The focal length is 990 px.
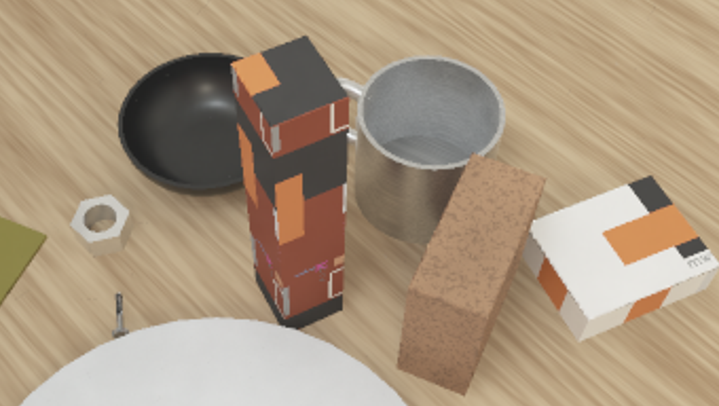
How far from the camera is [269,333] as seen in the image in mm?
564

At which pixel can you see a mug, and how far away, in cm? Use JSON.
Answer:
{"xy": [421, 130], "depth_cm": 66.1}

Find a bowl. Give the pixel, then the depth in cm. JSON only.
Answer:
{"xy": [185, 125], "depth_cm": 66.5}

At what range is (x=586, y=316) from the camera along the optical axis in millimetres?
564

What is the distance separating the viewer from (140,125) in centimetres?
64.7

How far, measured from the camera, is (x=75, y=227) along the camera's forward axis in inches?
23.64

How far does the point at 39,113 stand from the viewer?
26.50 inches

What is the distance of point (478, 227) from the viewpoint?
0.515m

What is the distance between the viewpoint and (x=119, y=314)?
1.900 ft

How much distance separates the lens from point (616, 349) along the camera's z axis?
1.916ft
